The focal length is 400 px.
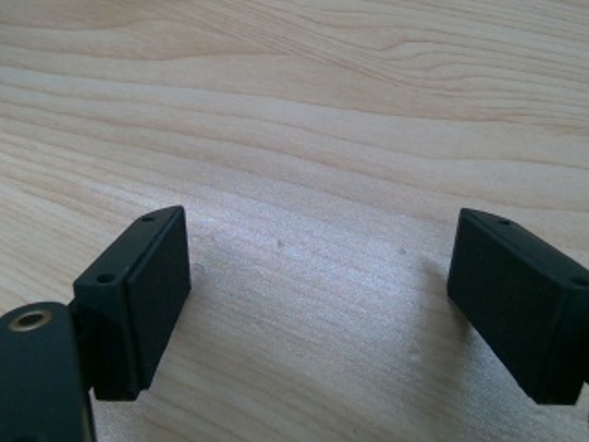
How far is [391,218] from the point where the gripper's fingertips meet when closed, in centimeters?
2.2

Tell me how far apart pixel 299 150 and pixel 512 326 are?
3.03 inches

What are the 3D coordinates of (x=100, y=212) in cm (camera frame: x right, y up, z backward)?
(-5.5, 0.2, -11.3)

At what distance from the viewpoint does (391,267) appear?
107 millimetres

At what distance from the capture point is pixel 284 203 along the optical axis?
0.379 ft

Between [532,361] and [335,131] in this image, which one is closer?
[532,361]

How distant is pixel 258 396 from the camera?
9.0cm

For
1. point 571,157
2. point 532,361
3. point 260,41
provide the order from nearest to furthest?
point 532,361, point 571,157, point 260,41

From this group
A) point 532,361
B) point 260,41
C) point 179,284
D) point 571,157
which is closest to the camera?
point 532,361

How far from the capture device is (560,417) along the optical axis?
0.087 meters

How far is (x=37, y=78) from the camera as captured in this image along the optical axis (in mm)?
138

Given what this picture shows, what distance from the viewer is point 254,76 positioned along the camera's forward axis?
140mm

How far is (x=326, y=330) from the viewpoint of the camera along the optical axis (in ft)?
0.322

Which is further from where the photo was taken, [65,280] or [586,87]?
[586,87]

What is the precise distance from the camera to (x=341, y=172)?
0.121m

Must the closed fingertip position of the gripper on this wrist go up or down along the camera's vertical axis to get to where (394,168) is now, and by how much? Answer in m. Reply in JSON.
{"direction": "up", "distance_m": 0.022}

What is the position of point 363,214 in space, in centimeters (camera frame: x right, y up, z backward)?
(1.9, 0.2, -11.4)

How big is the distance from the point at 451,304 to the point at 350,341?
1.10 inches

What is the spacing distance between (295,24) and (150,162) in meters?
0.080

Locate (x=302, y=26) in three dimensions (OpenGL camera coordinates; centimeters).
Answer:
(0.3, 7.4, -15.3)

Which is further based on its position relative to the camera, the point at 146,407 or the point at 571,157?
the point at 571,157

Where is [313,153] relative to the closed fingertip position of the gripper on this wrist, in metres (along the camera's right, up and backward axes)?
(-0.001, 0.027, -0.012)

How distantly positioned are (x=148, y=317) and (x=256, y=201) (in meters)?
0.055

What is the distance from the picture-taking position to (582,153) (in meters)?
0.126

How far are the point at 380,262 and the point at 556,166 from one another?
66mm

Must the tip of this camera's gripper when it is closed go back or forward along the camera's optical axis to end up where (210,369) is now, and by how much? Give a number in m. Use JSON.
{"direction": "back", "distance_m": 0.019}

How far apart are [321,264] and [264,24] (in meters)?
0.101
